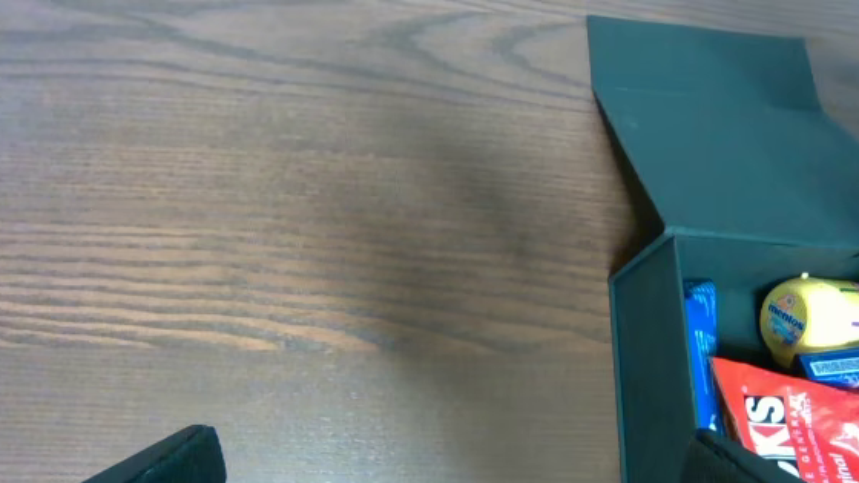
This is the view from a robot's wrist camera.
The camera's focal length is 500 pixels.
Relative to my fingers, the lid is on my right.
